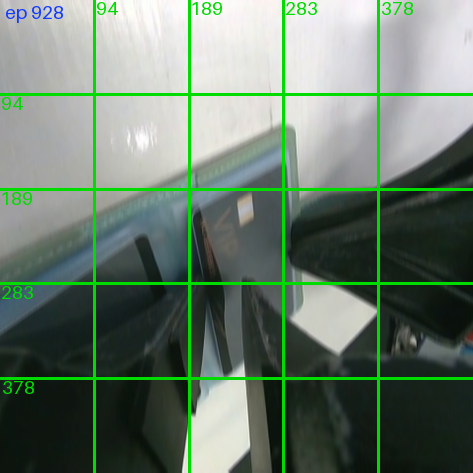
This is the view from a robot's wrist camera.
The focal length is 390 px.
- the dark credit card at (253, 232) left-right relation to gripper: Right.
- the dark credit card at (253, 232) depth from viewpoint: 16.4 centimeters.
